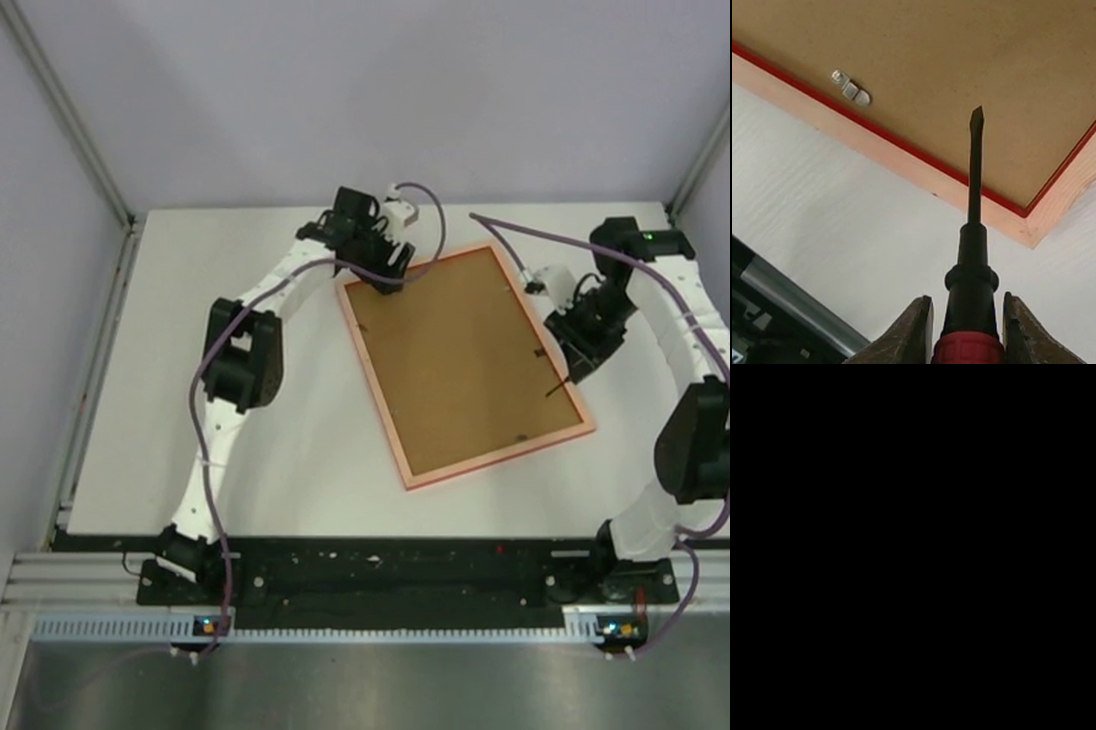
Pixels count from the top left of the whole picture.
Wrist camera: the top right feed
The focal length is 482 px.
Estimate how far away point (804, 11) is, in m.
0.223
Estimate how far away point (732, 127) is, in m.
0.279
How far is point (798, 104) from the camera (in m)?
0.245
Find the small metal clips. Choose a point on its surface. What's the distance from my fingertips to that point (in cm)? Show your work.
Where the fingertips would meet: at (968, 307), depth ≈ 14.9 cm
Small metal clips: at (852, 87), depth ≈ 24.1 cm
Ahead = object depth − fingertip depth = 24.1 − 14.9 = 9.2 cm
Right of the fingertips ≈ -6.1 cm
Down from the fingertips ≈ -9.8 cm
Distance = √(ahead² + right² + down²) = √(9.2² + (-6.1)² + (-9.8)²) = 14.8 cm
